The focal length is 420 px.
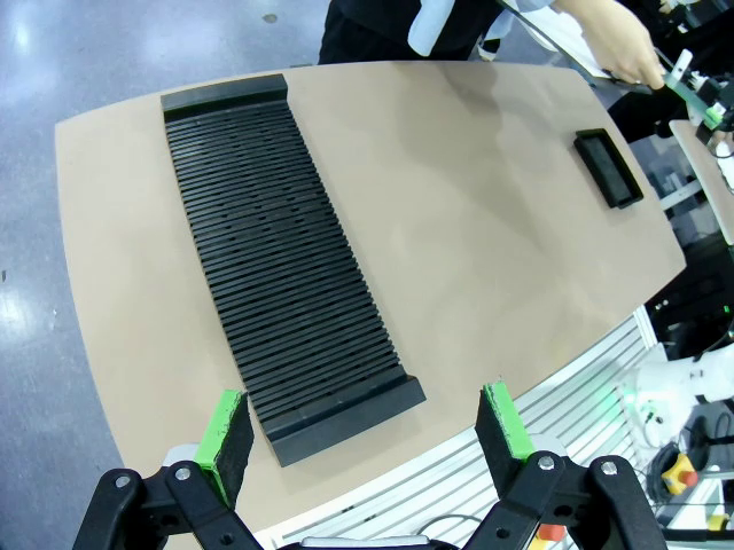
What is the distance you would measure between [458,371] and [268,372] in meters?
0.249

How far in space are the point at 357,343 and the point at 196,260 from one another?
21.2cm

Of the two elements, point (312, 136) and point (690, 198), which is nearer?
point (312, 136)

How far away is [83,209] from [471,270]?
21.19 inches

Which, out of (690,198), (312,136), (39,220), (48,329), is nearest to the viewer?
(312,136)

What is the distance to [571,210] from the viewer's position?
0.717 m

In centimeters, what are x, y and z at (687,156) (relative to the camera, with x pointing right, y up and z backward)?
(136.9, 53.2, -133.8)

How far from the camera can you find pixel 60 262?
1.177 m

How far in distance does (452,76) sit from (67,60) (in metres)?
1.828

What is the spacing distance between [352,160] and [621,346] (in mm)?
760

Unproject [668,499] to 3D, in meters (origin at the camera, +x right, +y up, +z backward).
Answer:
(0.787, -0.570, -0.769)

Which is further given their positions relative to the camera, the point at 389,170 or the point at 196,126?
the point at 389,170

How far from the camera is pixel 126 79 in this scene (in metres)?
1.462

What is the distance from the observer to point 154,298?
43.1cm

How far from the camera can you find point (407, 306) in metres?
0.539

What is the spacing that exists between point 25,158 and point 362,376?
1675 mm

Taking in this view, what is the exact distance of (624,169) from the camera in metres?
0.802

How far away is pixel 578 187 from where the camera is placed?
2.455 ft

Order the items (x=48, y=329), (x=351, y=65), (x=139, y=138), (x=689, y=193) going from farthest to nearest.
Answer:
1. (x=689, y=193)
2. (x=48, y=329)
3. (x=351, y=65)
4. (x=139, y=138)

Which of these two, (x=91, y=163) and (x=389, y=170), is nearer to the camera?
(x=91, y=163)

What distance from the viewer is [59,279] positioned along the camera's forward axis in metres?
1.162

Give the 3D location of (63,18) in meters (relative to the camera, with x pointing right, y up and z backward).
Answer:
(-1.601, 1.387, -1.437)

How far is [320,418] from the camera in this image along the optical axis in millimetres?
431
